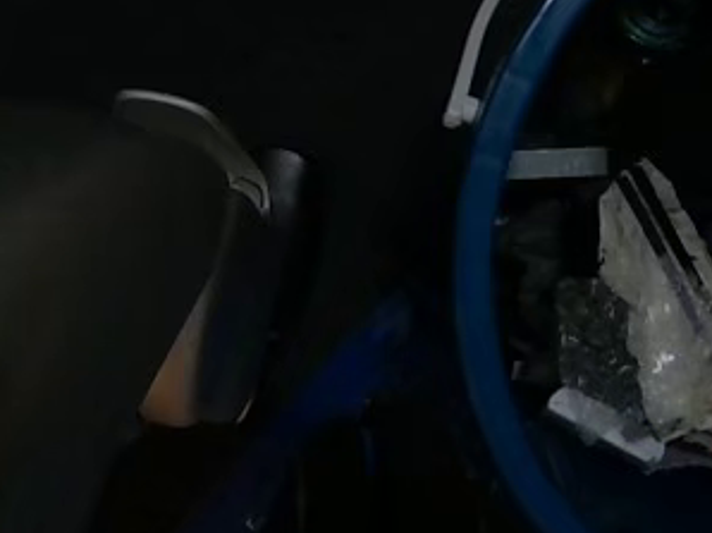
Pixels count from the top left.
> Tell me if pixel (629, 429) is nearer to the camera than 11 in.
no
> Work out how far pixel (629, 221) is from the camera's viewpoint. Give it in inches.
approx. 15.3 in
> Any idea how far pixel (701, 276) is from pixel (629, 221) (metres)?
approx. 0.039 m
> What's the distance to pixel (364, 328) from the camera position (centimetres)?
approx. 64.1 cm
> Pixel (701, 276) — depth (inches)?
approx. 15.7 in
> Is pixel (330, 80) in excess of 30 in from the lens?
no
